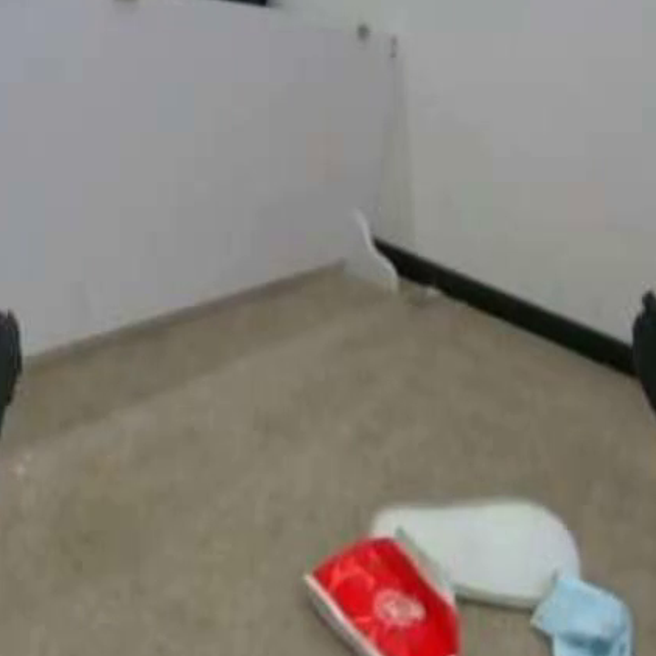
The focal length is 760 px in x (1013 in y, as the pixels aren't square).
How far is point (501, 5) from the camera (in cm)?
160.5
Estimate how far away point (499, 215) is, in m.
1.65
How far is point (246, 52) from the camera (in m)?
1.30
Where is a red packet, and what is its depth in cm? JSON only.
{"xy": [386, 597], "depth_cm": 75.1}
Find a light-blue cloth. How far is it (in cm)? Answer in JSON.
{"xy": [588, 625], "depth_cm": 78.9}
